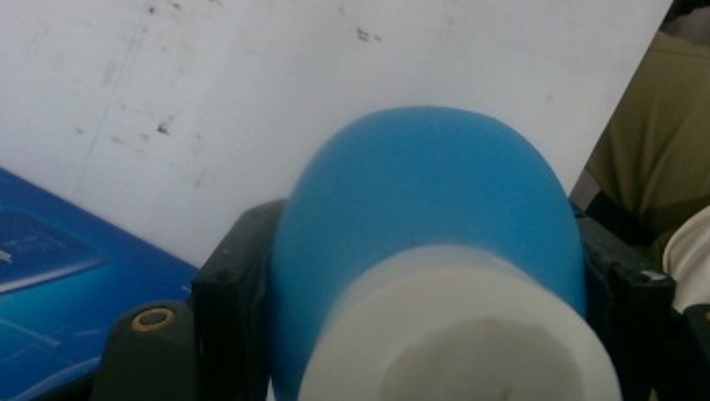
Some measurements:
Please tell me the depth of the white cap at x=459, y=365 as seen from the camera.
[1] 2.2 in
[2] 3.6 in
1
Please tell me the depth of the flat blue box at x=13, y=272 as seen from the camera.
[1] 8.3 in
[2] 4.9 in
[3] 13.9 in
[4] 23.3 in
1
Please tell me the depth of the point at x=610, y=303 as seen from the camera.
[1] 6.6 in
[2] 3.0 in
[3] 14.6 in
2
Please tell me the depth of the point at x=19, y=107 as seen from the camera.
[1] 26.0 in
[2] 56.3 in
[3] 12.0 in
3
